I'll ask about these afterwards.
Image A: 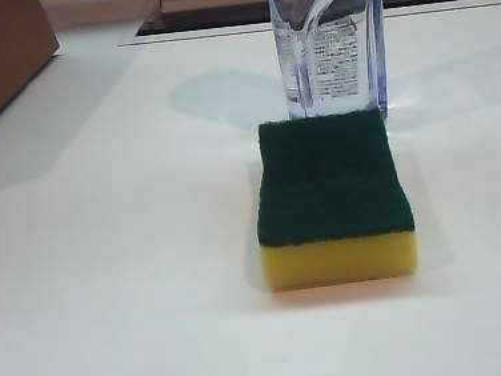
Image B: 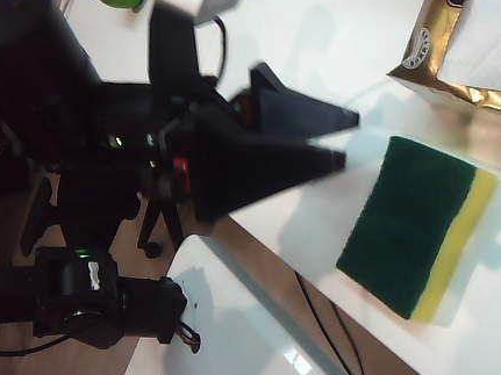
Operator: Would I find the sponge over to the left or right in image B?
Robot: right
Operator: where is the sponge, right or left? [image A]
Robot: right
